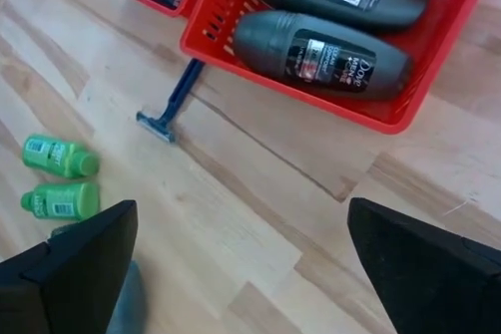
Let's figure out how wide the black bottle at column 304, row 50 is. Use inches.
Close to 1.5 in.
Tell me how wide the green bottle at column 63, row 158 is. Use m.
It's about 0.035 m across.
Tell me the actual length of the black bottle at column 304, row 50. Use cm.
Somewhere around 11.2 cm.
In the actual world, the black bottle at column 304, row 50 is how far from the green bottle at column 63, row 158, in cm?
About 24.7 cm apart.
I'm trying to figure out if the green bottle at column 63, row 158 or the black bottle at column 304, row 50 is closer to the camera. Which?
The black bottle is in front.
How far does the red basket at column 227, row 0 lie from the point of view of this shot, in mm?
Approximately 232 mm.
